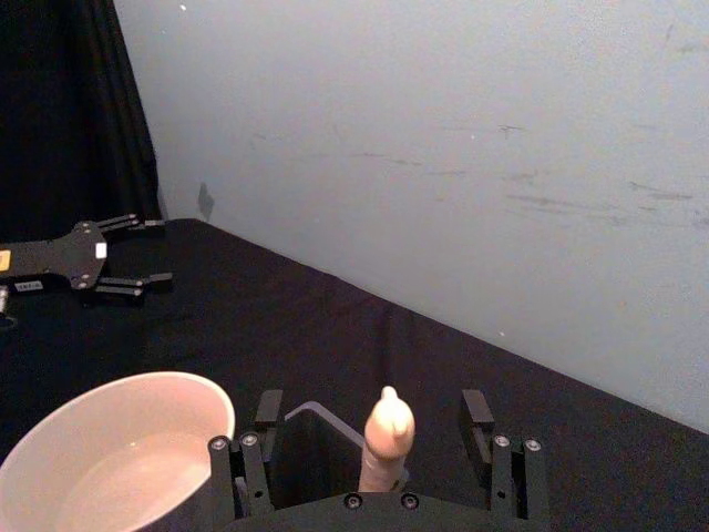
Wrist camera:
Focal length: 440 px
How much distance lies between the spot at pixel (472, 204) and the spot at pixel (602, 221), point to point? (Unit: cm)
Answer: About 11.9 centimeters
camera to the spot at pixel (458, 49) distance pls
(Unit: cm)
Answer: About 39.0 centimeters
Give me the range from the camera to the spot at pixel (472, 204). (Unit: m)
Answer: About 0.434 meters
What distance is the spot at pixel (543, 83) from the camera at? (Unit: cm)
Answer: About 34.9 centimeters
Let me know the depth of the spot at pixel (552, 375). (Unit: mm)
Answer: About 407 millimeters
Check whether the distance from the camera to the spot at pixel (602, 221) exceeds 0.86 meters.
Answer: No
